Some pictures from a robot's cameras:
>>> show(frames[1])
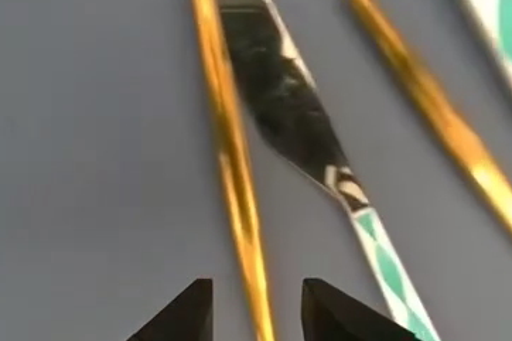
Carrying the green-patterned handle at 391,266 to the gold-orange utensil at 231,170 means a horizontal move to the left in the frame.
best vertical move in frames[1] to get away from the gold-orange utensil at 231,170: down
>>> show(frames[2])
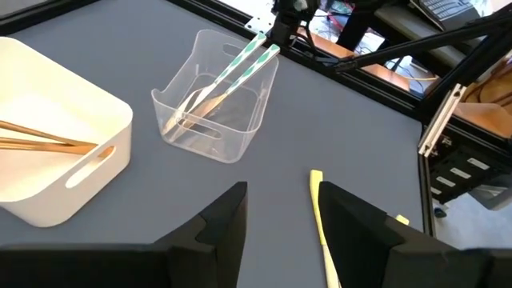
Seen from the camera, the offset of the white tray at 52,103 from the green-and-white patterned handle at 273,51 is 0.298 meters left, 0.095 meters down and 0.076 meters back.
